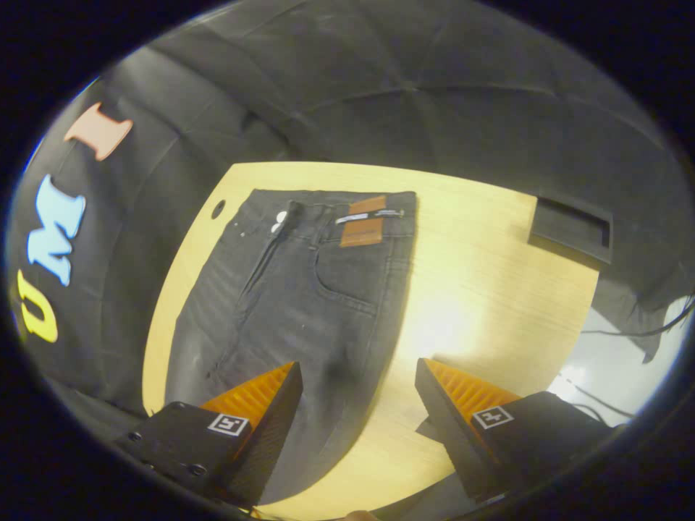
What's the as-the-crow-flies distance from the jeans located at (295,289) to the waist located at (332,207)? 11.2cm
Okay, how far behind the surface at (344,307) does the waist located at (332,207) sit? 6.7cm
More than 10cm between the camera and the table located at (485,289)? Yes or no? yes
Which is closer: the surface at (216,297), the surface at (321,301)? the surface at (321,301)
Can you tell me whether the jeans located at (295,289) or the surface at (334,399) is closer to the camera? the surface at (334,399)
Which is farther away in this picture, the surface at (502,204) or the surface at (457,126)? the surface at (457,126)
Estimate the distance that separates the table located at (485,289) and the surface at (457,126). 41.9cm
